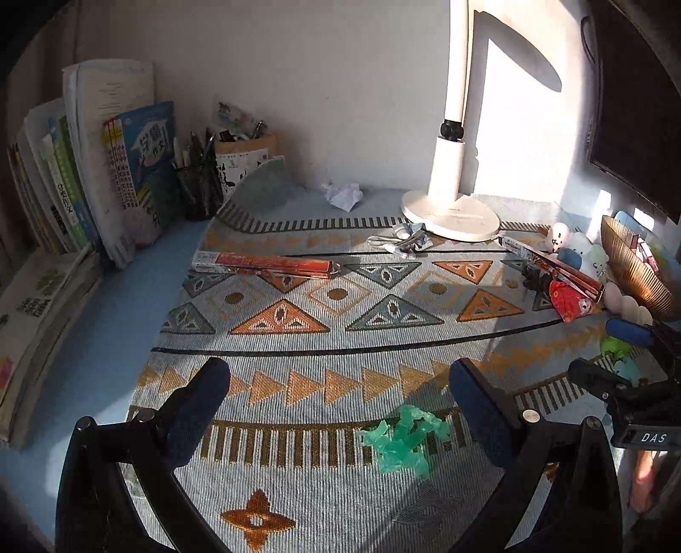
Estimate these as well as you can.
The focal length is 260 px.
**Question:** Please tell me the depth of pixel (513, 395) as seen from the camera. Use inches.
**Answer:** 6.2 inches from the camera.

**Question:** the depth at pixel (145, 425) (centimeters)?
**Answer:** 5.5 centimeters from the camera.

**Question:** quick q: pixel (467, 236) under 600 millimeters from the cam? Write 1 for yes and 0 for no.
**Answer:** 1

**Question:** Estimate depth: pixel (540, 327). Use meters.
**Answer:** 0.204 meters or so.

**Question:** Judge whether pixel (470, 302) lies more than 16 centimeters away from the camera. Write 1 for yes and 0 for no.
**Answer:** 1

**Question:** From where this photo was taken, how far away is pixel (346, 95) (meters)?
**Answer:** 0.334 meters or so.

